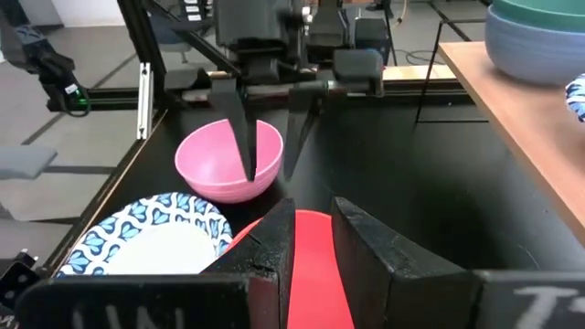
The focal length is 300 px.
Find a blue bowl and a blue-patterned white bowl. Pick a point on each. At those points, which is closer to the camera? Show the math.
Blue bowl: at (537, 54), depth ~ 31.1 cm
Blue-patterned white bowl: at (165, 208), depth ~ 39.1 cm
Compare the depths: 31.1 < 39.1
Closer: blue bowl
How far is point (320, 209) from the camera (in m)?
0.415
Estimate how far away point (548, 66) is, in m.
0.313
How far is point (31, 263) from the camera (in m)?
0.347
